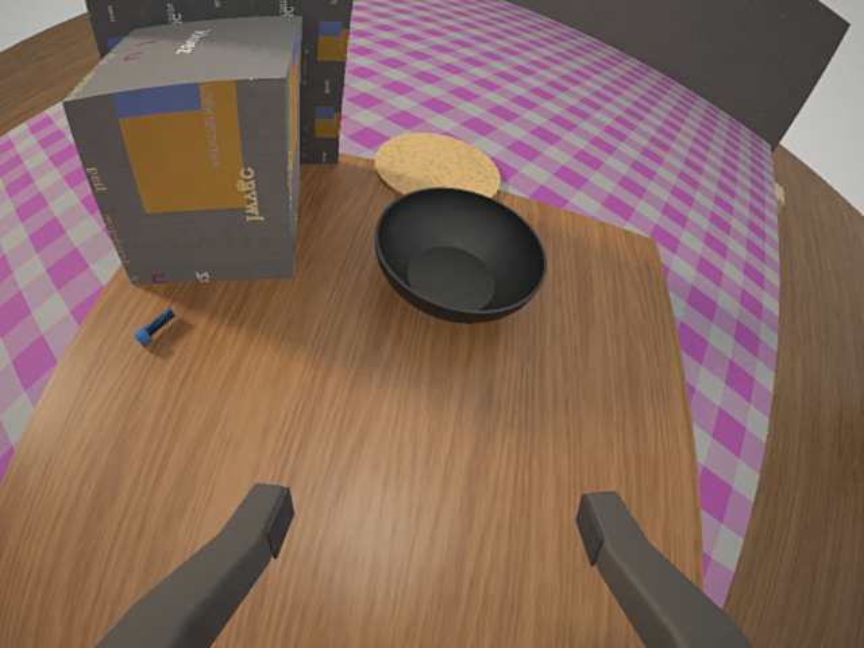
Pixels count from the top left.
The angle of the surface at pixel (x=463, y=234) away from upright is 48 deg.
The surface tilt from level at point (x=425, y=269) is 0 deg.
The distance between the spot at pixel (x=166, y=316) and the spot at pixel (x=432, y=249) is 149 mm.
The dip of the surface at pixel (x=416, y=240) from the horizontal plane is 40 deg.
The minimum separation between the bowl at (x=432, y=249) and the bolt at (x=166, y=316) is 104 mm.
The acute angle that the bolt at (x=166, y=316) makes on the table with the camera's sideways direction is 56 deg.
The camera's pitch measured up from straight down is 37 deg.
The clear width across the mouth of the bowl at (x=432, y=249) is 86 mm.
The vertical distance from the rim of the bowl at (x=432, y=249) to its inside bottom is 28 mm.
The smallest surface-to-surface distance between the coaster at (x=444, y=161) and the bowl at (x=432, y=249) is 22 mm.
